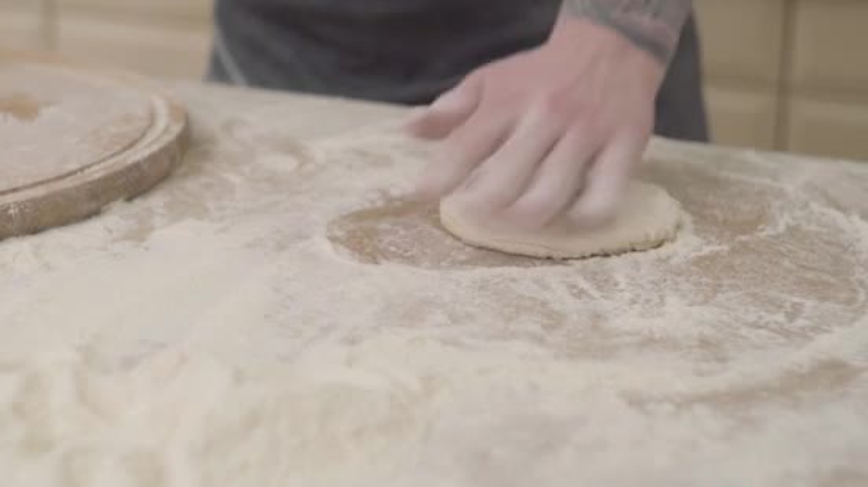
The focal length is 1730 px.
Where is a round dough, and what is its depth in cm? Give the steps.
Pixel: (573, 241)
Endpoints: (453, 234), (680, 222)
Span in pixels = sqrt((680 - 453)^2 + (234 - 222)^2) = 227 px
Actual span: about 15.5 cm
Depth = focal length * actual span / span in pixels = 1730 * 15.5 / 227 = 118.1 cm
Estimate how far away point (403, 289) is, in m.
1.099
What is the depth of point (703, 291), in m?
1.109
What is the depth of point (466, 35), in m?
1.591
